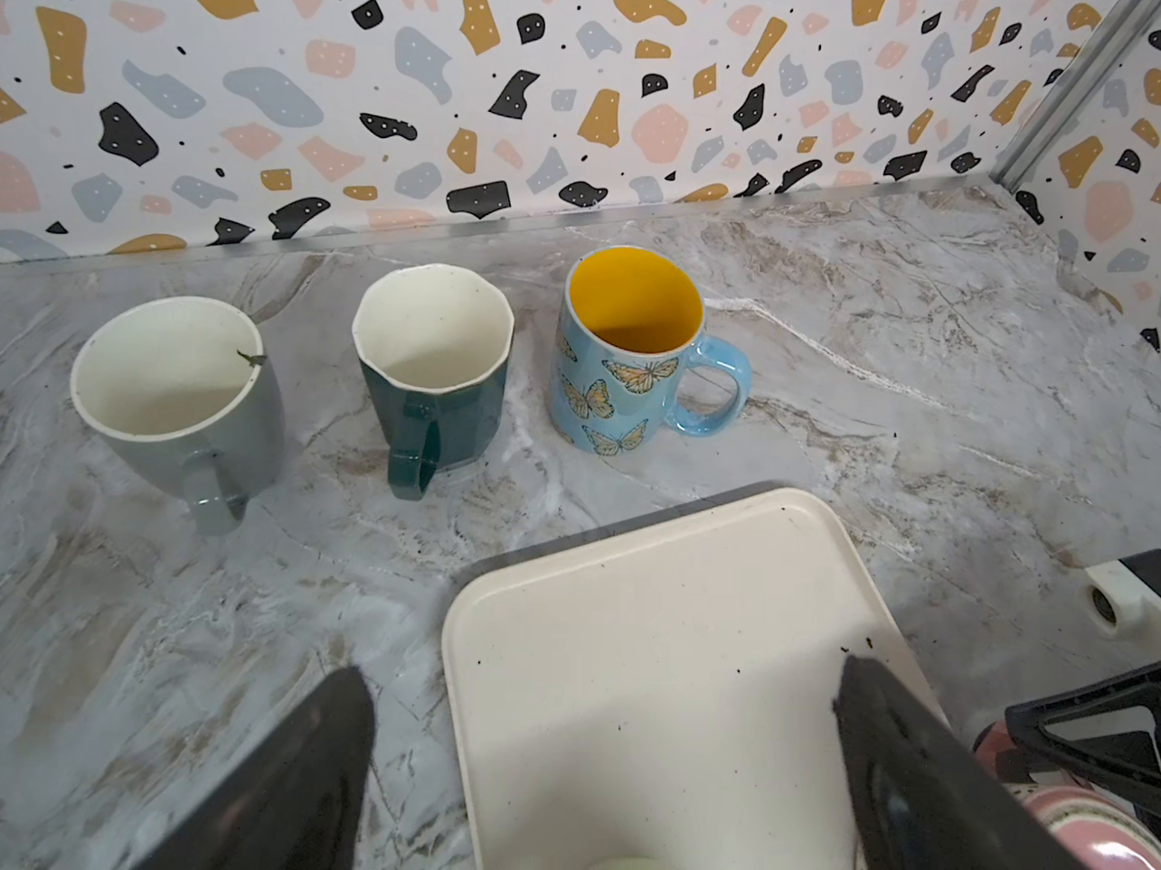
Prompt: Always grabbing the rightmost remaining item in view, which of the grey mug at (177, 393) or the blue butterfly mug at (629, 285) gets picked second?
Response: The grey mug.

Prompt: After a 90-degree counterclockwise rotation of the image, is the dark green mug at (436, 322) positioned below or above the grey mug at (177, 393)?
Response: Above.

